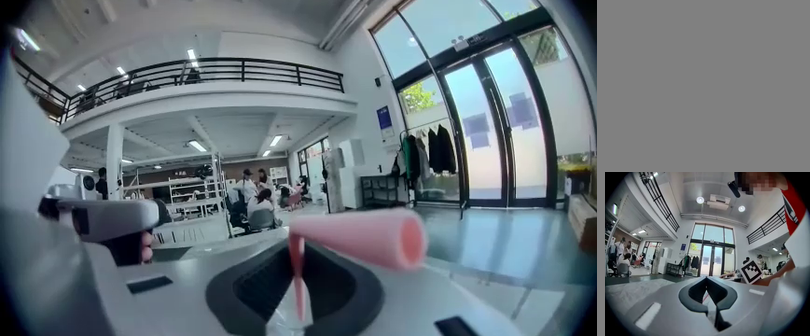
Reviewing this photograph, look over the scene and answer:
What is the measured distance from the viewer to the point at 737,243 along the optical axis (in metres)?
3.497

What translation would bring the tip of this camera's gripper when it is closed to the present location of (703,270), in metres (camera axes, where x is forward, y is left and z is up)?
(3.101, 0.215, -1.147)

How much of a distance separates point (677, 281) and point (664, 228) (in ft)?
9.147

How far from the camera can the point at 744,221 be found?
357.3 centimetres

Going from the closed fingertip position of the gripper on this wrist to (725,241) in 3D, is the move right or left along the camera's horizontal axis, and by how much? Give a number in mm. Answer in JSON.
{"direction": "right", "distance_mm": 1523}

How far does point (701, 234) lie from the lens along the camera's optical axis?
3764mm

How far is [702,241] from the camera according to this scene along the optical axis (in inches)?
140.11

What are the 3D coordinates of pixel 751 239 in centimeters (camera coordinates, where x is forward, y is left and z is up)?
(325.0, -386.2, 119.3)

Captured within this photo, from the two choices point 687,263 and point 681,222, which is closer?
point 687,263

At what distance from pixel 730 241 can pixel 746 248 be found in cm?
159.7

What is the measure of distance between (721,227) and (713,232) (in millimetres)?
967

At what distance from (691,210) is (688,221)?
134.8 centimetres

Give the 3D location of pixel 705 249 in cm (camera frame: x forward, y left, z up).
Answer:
(351.7, 8.0, 25.2)

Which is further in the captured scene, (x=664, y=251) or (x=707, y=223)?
(x=707, y=223)

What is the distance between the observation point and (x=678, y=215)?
9.867ft

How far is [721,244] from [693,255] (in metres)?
2.207

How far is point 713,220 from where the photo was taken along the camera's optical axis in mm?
3834

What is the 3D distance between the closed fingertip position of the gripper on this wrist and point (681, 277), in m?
3.183

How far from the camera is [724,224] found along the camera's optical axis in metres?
3.825

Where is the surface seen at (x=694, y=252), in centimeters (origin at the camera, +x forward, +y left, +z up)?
(342.3, 88.7, 10.9)

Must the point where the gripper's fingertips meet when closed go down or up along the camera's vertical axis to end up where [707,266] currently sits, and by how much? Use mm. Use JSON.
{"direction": "down", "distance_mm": 867}

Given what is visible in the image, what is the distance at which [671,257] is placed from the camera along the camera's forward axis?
9.554 ft

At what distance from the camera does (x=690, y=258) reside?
2.847 meters

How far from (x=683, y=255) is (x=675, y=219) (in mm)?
2829

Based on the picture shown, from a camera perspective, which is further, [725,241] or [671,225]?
[725,241]
